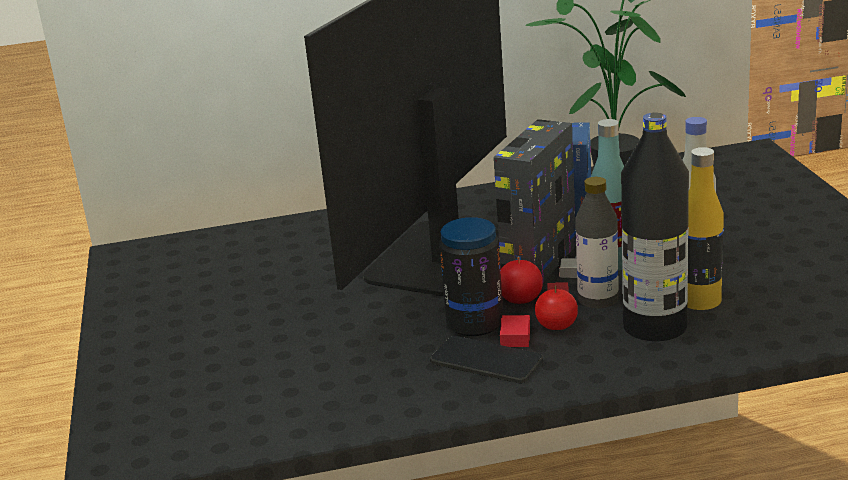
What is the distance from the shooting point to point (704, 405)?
266.2cm

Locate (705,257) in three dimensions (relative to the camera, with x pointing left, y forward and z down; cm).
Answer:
(-39.2, 169.9, 2.4)

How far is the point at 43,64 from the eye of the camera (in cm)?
560.3

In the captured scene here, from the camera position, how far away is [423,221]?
6.746 feet

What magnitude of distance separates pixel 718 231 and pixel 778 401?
1.17 m

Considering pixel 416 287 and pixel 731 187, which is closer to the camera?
pixel 416 287

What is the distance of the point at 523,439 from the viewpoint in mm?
2603

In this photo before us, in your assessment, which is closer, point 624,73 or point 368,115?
point 368,115

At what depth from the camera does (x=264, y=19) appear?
2.12 metres

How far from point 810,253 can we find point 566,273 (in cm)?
37.4

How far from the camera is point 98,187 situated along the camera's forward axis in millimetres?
2182

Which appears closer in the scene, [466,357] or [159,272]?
[466,357]

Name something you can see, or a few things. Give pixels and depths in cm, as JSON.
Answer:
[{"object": "charger", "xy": [568, 268], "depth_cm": 184.8}, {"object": "bottle", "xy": [597, 247], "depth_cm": 172.1}]

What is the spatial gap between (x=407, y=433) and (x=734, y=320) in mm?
505

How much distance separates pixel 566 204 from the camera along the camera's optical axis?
188.5 centimetres

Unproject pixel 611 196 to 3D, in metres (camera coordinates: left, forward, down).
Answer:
(-0.278, 1.806, -0.064)

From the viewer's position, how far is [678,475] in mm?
2525

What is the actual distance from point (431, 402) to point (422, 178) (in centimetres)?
40.8
